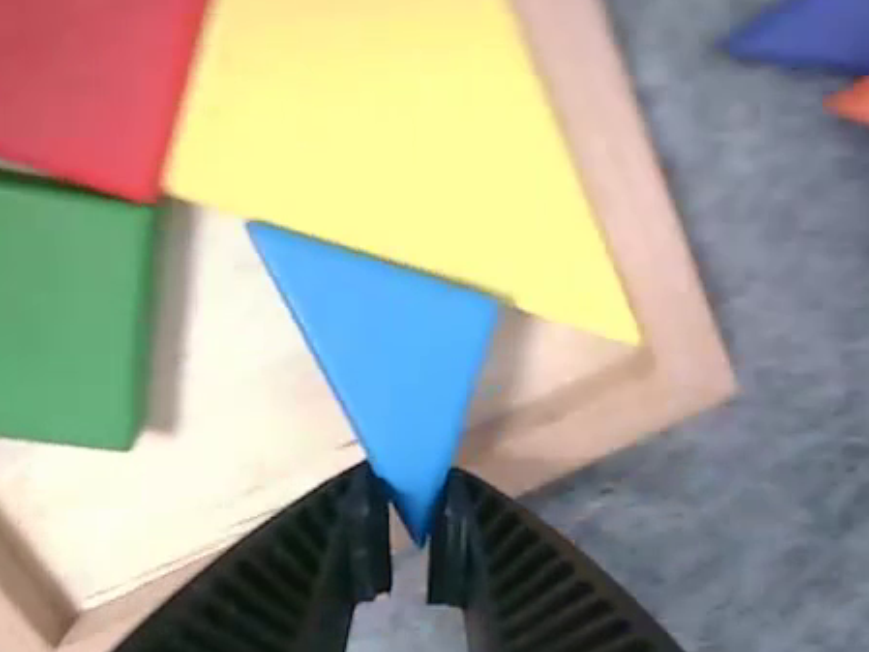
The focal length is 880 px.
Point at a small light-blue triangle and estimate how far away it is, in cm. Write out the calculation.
Position in the image: (395, 356)
Edges: (330, 386), (494, 300)
Span in the image = sqrt((494 - 330)^2 + (386 - 300)^2) = 185 px
True span ≈ 2.7 cm
Distance from the camera = focal length * true span / span in the image = 880 * 2.7 / 185 = 12.8 cm
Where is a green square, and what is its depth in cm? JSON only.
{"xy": [8, 296], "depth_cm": 12.6}
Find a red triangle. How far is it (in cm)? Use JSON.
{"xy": [28, 6], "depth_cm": 11.5}
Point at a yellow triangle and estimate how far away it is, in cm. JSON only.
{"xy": [395, 105], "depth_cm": 12.4}
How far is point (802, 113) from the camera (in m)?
0.137
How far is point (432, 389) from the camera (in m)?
0.127
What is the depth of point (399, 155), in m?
0.127
